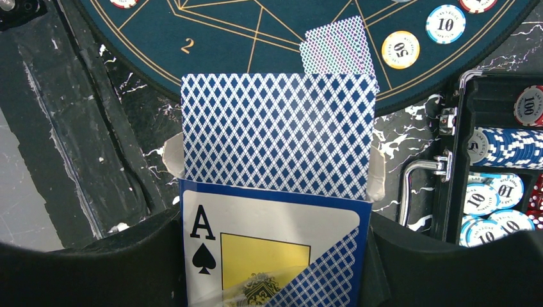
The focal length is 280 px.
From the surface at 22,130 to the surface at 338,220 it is 42.9 centimeters.
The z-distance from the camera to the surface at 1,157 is 35.3 centimeters.
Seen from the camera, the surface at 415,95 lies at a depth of 30.5 centimeters.
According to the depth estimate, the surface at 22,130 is 34.7 centimeters from the camera.
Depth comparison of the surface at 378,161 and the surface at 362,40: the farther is the surface at 362,40.
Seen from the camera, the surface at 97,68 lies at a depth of 33.6 centimeters.
